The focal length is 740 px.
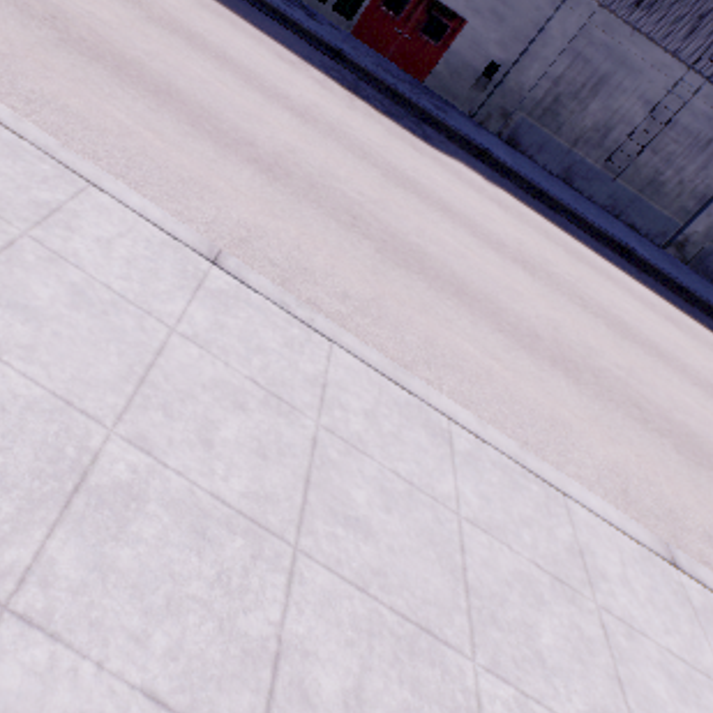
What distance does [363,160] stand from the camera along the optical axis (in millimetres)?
13218

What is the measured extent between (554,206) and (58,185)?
718 inches

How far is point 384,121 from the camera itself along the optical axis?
56.4 feet

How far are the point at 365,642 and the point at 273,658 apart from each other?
66 cm

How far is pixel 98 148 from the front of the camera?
7.10 m

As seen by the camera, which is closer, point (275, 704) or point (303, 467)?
point (275, 704)

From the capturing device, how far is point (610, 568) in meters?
6.69

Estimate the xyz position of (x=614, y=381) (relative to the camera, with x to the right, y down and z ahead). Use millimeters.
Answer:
(3763, 289, 12010)

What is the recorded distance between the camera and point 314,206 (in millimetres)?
9792

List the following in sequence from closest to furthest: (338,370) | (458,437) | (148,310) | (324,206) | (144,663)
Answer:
(144,663)
(148,310)
(338,370)
(458,437)
(324,206)

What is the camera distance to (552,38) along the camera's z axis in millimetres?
23678

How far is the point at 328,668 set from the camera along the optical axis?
3.93 m

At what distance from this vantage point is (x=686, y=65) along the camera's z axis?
24020mm

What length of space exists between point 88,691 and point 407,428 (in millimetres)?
3670

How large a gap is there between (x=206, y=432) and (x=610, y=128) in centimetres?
2398

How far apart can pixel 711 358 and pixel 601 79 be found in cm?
1099

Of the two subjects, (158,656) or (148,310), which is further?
(148,310)

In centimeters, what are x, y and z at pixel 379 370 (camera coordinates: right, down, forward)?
(16, 9, 669)

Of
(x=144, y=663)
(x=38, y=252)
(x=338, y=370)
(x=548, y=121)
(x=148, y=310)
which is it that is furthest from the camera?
(x=548, y=121)

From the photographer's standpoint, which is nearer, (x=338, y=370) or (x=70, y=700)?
(x=70, y=700)

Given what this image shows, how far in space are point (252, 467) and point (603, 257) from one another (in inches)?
685

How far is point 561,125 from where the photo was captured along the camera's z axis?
25246 millimetres

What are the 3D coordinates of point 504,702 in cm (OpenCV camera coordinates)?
(78, 191, 462)
